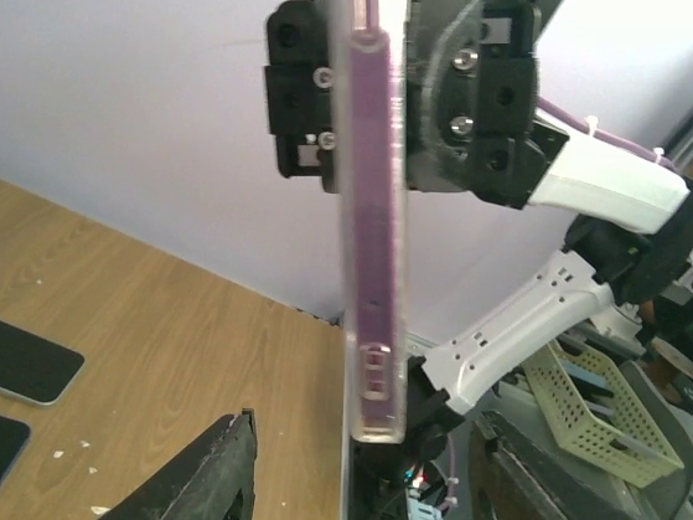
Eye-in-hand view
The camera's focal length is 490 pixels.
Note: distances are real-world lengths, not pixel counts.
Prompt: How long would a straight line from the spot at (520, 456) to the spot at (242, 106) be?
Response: 671mm

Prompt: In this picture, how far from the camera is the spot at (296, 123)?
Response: 193mm

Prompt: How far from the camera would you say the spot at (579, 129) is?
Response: 355mm

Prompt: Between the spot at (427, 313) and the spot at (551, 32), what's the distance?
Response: 462mm

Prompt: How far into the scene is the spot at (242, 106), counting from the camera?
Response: 675mm

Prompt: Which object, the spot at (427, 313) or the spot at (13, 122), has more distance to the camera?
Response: the spot at (427, 313)

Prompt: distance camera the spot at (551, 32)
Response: 628mm

